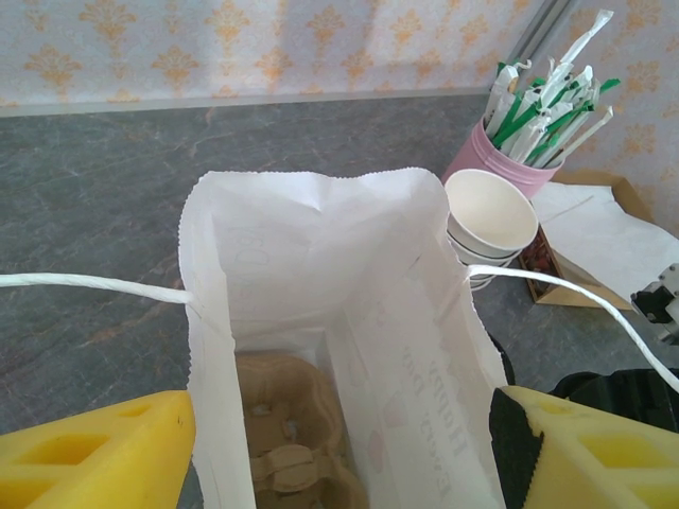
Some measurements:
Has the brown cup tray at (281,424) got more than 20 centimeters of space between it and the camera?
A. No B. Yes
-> B. Yes
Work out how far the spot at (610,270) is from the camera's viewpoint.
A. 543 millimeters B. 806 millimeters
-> A. 543 millimeters
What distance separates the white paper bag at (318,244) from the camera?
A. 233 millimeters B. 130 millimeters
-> A. 233 millimeters
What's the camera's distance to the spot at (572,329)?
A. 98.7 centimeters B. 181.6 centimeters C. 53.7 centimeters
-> C. 53.7 centimeters
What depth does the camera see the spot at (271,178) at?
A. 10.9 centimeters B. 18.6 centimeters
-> B. 18.6 centimeters
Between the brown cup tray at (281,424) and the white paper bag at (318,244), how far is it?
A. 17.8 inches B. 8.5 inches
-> B. 8.5 inches
